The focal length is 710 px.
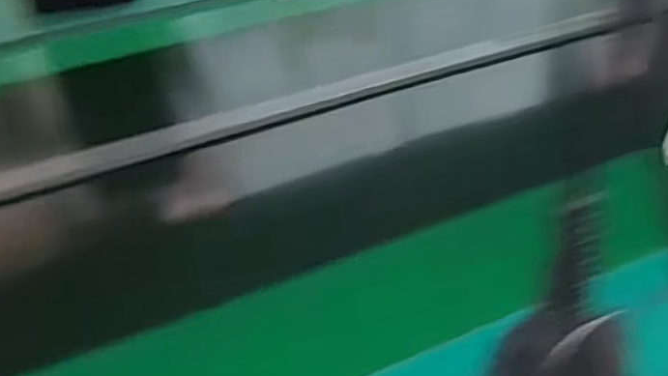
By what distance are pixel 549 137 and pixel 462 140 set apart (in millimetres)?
140

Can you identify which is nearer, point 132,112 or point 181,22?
point 181,22

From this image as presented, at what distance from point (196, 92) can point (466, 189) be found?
2.581ft

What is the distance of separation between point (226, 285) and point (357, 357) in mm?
689

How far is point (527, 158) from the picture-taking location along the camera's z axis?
103.8 centimetres

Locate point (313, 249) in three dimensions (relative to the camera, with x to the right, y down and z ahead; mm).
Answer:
(-34, 108, 1233)

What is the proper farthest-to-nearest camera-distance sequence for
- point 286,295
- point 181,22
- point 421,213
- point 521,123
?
1. point 181,22
2. point 421,213
3. point 521,123
4. point 286,295

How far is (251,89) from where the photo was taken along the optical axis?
1628 millimetres

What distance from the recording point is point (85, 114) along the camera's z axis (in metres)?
1.818

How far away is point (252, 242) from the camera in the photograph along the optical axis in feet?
4.070

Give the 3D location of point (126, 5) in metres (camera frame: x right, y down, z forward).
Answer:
(-0.364, -0.321, 1.253)

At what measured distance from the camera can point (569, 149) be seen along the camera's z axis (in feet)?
3.262

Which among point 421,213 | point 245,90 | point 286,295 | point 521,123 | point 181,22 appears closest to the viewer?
point 286,295

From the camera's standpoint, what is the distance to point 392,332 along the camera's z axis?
1.897 ft

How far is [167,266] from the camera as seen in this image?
1.255m

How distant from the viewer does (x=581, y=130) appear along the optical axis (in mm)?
977

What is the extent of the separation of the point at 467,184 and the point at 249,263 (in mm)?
406

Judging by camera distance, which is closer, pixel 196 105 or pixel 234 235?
pixel 234 235

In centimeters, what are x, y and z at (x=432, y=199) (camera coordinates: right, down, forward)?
(16.1, 1.9, 114.2)

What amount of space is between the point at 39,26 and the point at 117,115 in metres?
0.577

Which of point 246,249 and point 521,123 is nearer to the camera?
point 521,123

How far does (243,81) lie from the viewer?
162.2 centimetres

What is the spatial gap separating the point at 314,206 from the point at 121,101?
76.4 centimetres
